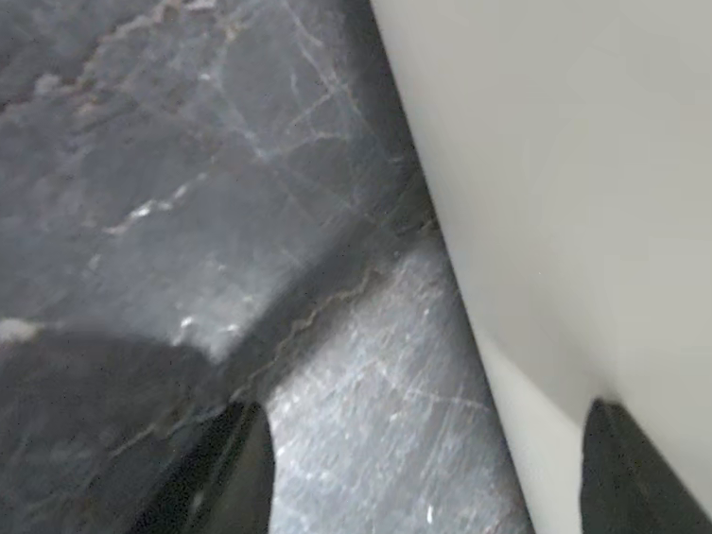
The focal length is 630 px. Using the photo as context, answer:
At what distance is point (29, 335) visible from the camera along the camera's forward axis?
84mm

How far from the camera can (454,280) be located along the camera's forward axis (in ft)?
0.417

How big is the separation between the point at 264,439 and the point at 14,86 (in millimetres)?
53

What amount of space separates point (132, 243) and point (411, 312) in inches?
2.11

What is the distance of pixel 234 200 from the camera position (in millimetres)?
96

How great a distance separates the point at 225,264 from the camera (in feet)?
0.317

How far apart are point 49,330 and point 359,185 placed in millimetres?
50

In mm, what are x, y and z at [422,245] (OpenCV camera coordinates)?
(13, -4, 120)

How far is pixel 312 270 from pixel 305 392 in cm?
1.9

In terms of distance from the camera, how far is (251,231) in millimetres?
98

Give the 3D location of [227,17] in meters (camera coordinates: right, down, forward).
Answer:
(-0.018, -0.034, 0.090)

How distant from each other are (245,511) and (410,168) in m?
0.059

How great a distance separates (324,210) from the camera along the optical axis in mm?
105

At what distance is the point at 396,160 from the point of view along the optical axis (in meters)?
0.113

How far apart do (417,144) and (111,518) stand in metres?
0.070

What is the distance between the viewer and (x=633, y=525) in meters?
0.077

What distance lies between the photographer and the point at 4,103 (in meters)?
0.077

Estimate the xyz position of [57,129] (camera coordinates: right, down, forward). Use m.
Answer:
(-0.037, -0.017, 0.081)
